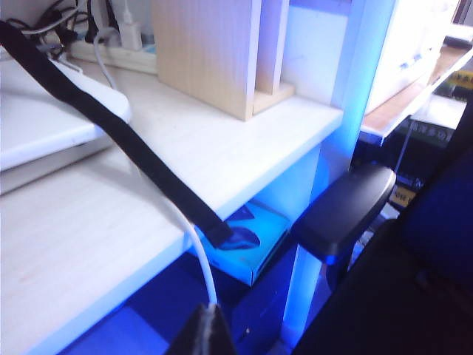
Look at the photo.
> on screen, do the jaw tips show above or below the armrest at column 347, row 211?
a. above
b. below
b
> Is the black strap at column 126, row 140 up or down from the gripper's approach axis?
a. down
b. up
a
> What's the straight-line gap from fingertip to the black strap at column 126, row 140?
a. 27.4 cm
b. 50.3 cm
a
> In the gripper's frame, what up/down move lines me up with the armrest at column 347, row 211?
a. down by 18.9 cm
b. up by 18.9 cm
a
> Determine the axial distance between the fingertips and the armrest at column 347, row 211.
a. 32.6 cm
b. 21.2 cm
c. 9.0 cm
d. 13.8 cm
a
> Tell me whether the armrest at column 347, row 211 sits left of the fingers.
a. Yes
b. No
b
